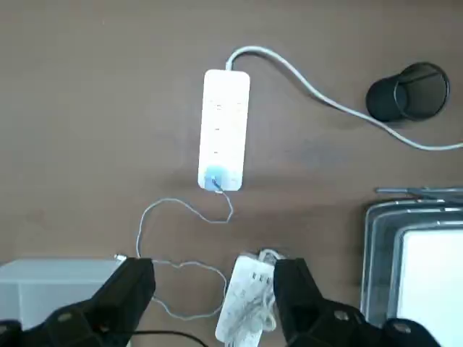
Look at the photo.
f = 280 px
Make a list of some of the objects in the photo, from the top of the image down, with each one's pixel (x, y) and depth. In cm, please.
black mesh pen holder: [419, 92]; 46.9 cm
white power strip: [226, 93]; 49.4 cm
gray rectangular tray: [383, 221]; 44.8 cm
white power strip: [251, 276]; 53.5 cm
white plastic box: [31, 290]; 54.4 cm

